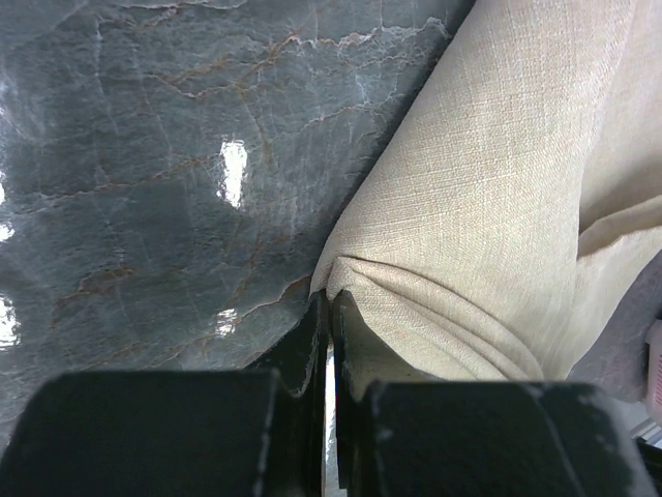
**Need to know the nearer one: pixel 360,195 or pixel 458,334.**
In the comparison between pixel 360,195 and pixel 458,334, the closer to the camera is pixel 360,195.

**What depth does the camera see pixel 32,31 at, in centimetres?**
By my estimate, pixel 32,31 is 8.9 centimetres from the camera.

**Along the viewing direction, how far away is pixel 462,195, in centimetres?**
Pixel 462,195 appears at a camera distance of 15.0 centimetres.

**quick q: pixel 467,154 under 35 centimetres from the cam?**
yes

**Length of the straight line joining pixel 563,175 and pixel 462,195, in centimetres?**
Straight-line distance, pixel 563,175 to pixel 462,195: 5.3 centimetres.

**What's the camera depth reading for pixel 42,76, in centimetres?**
In this image, the depth of pixel 42,76 is roughly 9.3 centimetres.

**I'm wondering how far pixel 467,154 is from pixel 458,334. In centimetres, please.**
Between pixel 458,334 and pixel 467,154, the distance is 8.0 centimetres.

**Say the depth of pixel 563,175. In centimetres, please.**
Pixel 563,175 lies at roughly 16.8 centimetres from the camera.

